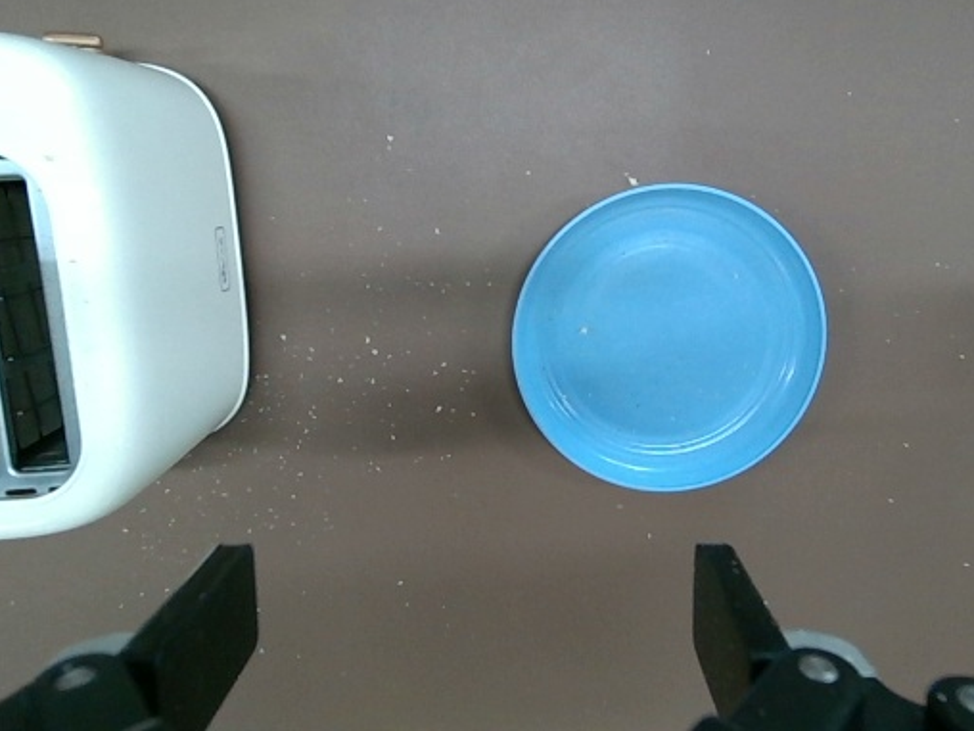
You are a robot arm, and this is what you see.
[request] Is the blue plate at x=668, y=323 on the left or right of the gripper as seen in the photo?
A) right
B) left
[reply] A
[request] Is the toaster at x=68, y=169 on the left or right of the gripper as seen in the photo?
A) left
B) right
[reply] A
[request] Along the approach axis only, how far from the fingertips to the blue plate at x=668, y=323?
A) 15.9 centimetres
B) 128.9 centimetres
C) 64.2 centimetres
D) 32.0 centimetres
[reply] D
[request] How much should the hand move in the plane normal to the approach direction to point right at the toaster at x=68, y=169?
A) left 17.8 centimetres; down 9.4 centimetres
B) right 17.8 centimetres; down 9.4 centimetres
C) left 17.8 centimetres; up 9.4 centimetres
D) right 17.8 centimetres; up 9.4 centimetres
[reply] C
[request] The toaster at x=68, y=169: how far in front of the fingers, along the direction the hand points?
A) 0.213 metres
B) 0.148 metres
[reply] B
